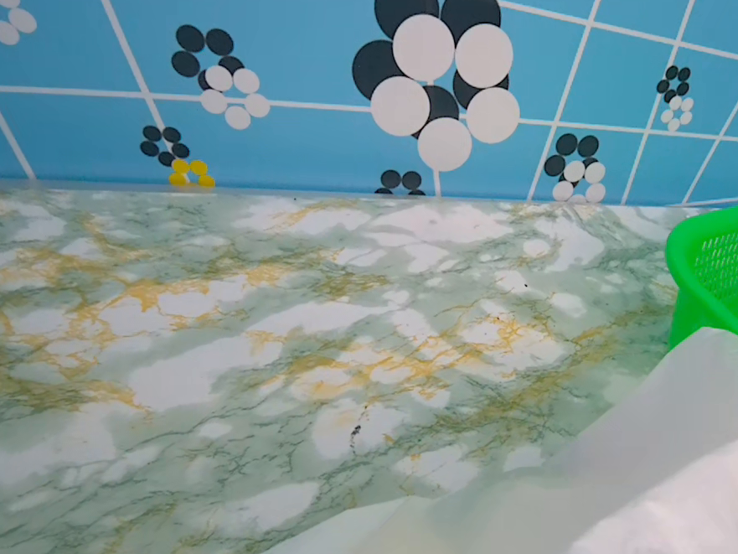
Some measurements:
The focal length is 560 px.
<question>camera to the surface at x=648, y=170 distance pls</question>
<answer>Estimated at 59.7 centimetres.</answer>
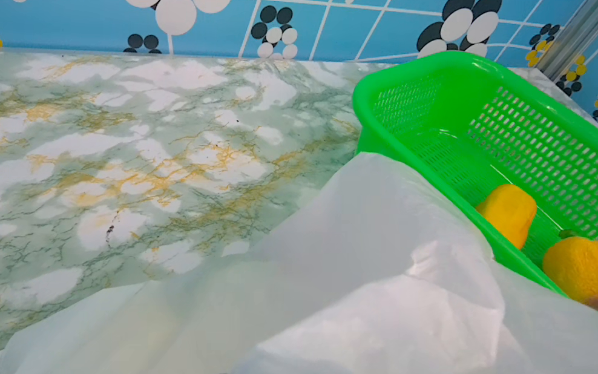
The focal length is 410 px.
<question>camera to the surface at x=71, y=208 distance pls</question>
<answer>Estimated at 33.4 centimetres.</answer>
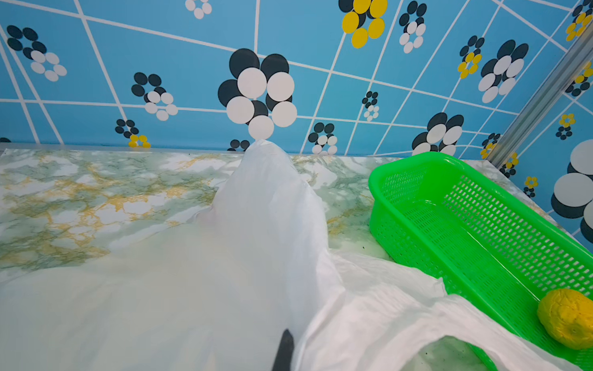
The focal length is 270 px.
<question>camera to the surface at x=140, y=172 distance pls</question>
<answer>Estimated at 45.6 centimetres.</answer>
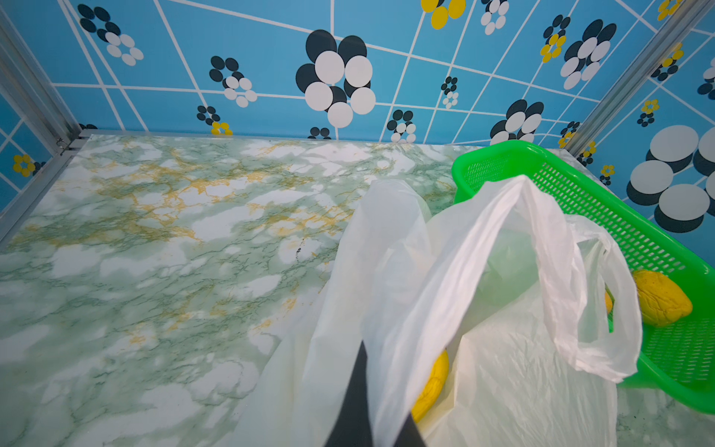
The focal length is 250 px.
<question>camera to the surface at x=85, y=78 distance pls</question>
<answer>Estimated at 39.7 centimetres.</answer>
